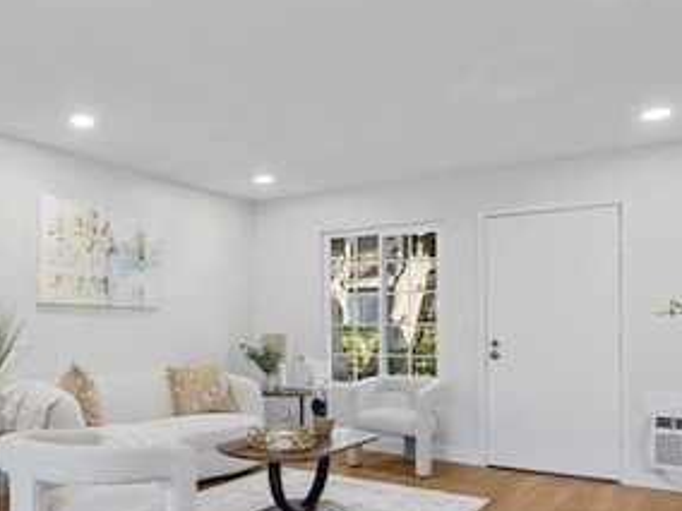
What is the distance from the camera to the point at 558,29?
3271mm

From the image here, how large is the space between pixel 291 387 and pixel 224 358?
0.70 m

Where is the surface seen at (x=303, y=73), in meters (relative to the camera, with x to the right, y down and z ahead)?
(-0.23, -0.93, 3.55)

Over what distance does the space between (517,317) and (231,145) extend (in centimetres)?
261

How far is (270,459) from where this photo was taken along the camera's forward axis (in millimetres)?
3287

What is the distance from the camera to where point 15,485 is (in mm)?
2089

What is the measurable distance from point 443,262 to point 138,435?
121 inches

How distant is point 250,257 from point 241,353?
3.29 ft

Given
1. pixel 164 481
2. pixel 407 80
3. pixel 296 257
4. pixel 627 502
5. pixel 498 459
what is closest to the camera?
pixel 164 481

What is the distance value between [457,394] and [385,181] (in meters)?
1.93

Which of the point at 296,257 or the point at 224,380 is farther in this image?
the point at 296,257

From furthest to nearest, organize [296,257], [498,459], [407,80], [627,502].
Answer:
[296,257] → [498,459] → [627,502] → [407,80]

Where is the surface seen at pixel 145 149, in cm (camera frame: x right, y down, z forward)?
(-146, -77, 471)

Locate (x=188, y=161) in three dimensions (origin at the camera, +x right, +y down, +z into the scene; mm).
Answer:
(-1228, -731, 5119)

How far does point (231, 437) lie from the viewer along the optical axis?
447 centimetres

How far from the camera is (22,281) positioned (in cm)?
410

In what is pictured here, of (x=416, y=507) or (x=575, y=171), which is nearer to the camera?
(x=416, y=507)

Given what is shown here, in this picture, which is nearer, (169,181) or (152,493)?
(152,493)

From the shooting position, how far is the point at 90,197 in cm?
476

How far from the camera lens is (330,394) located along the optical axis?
5488mm

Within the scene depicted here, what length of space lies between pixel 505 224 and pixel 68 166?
344 centimetres

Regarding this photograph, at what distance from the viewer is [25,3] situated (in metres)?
2.54

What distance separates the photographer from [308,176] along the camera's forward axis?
5.78 m
